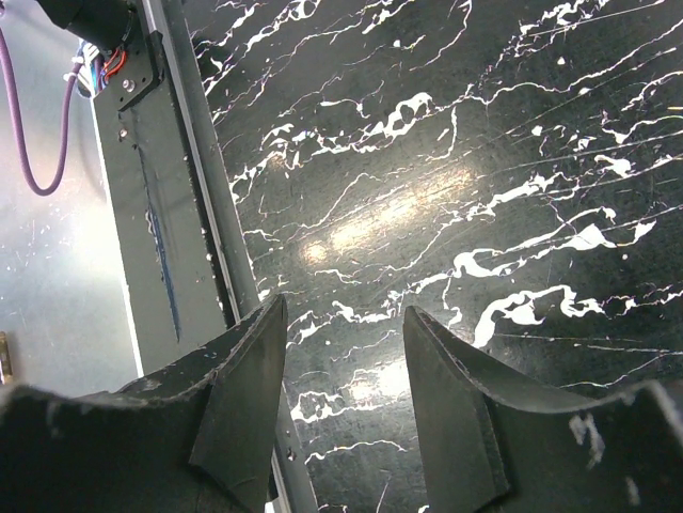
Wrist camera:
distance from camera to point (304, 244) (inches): 14
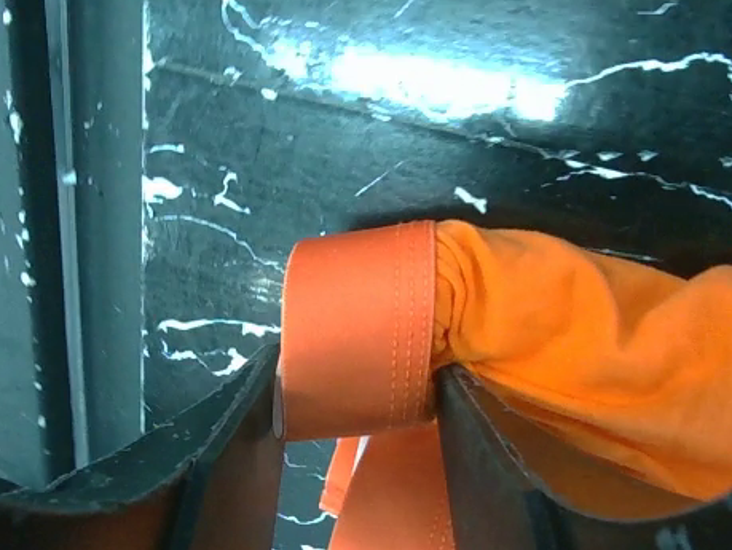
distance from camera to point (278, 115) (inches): 6
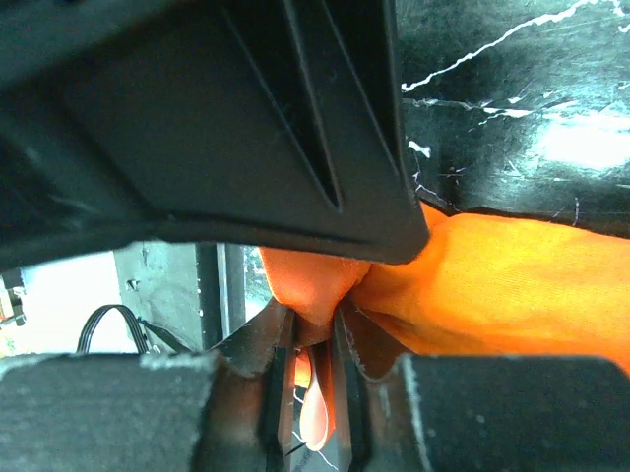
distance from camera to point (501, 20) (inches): 4
